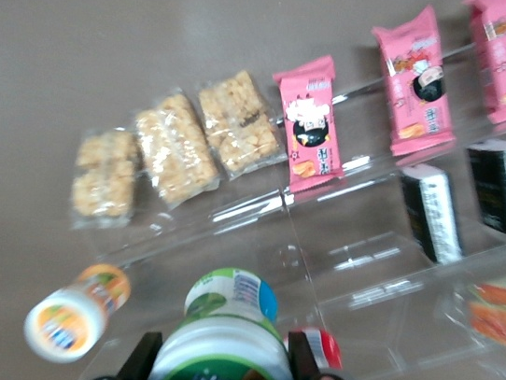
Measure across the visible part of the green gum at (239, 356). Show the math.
Actual size ≈ 4.5 cm
Edge pixels: (157, 356), (287, 356)
Size in pixels = 287 − 157 = 130 px
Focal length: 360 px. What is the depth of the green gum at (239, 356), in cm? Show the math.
Depth = focal length × actual size / size in pixels = 360 × 4.5 / 130 = 12.5 cm
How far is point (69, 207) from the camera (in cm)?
44.3
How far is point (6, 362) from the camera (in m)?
0.496
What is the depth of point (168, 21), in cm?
39.1
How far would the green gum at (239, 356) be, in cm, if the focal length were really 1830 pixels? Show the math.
Depth = focal length × actual size / size in pixels = 1830 × 4.5 / 130 = 63.3 cm
